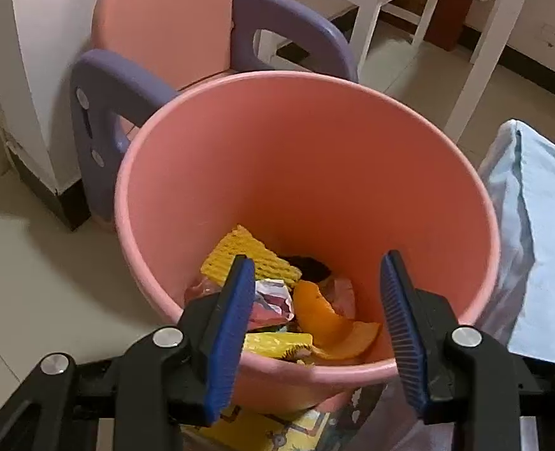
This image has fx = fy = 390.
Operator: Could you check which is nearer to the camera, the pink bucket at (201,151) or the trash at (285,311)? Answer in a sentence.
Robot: Looking at the pink bucket at (201,151) and the trash at (285,311), what sits nearer the lens is the pink bucket.
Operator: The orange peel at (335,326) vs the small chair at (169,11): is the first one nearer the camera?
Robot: yes
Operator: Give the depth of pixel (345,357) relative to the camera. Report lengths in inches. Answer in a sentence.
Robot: The estimated depth of pixel (345,357) from the camera is 12.7 in.
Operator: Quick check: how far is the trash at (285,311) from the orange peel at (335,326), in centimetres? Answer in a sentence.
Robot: Going straight from the trash at (285,311) to the orange peel at (335,326) covers 4.5 cm.
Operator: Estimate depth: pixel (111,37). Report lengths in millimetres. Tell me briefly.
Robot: Pixel (111,37) is at a depth of 451 mm.
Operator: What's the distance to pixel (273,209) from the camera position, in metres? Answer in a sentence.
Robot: Relative to the camera, pixel (273,209) sits at a depth of 0.360 m.
